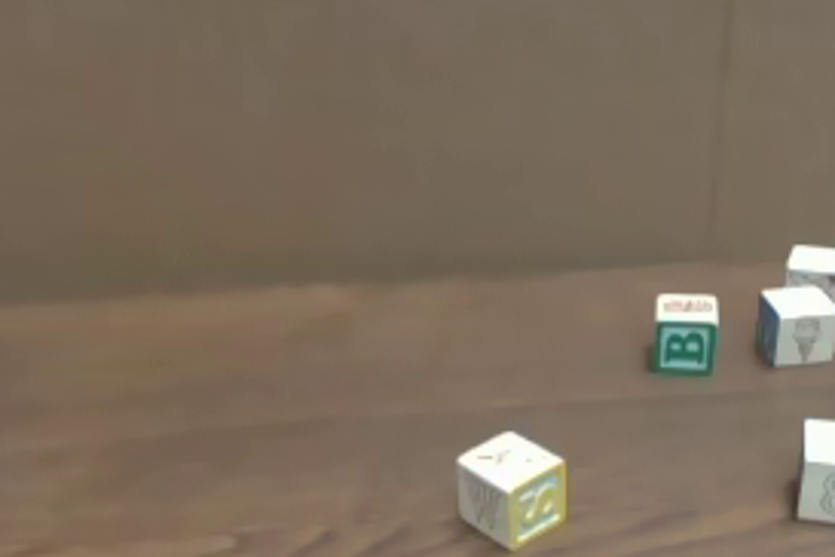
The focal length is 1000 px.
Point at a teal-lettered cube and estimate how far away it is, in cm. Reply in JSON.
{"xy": [683, 310], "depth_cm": 48.9}
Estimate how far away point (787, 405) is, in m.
0.466
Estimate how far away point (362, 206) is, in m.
0.603
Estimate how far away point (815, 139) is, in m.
0.585
